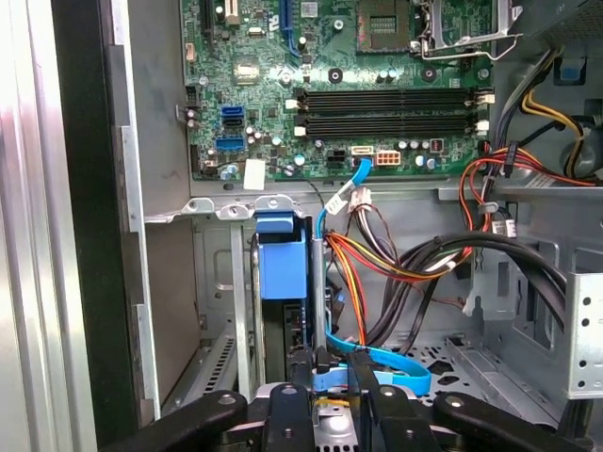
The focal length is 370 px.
the spot at <317, 256> vs the spot at <480, 338> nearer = The spot at <317, 256>
closest between the spot at <167, 30> and the spot at <67, 158> = The spot at <67, 158>
the spot at <585, 388> vs the spot at <509, 319> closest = The spot at <585, 388>
distance between the spot at <480, 338> and the spot at <317, 256> = 9.1 inches
